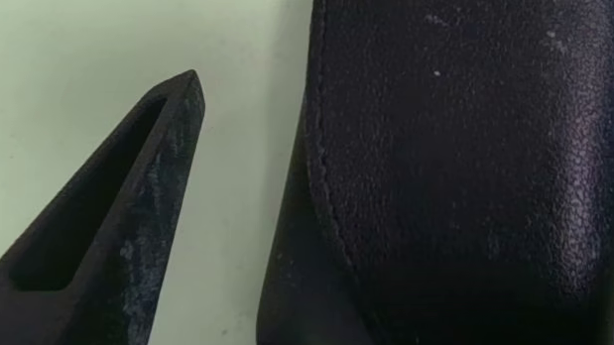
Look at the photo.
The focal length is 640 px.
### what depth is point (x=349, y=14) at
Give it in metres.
0.112 metres

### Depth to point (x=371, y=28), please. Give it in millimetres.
109 millimetres

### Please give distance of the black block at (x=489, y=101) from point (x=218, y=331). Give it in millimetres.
85 millimetres

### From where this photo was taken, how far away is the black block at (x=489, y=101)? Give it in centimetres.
9.9 centimetres

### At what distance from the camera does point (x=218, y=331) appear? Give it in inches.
5.9 inches

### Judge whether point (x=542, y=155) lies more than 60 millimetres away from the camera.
yes

